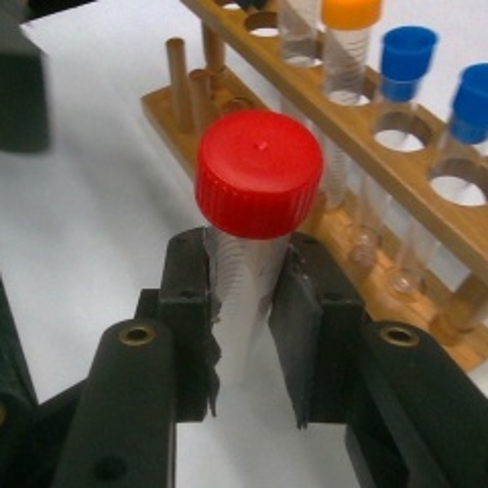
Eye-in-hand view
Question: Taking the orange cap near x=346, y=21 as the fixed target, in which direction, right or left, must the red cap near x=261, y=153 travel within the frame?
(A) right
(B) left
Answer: (A) right

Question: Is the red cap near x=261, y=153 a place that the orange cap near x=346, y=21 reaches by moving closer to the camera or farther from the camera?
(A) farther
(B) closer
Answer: (B) closer

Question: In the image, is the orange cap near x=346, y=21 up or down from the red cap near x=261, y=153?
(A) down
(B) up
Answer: (B) up

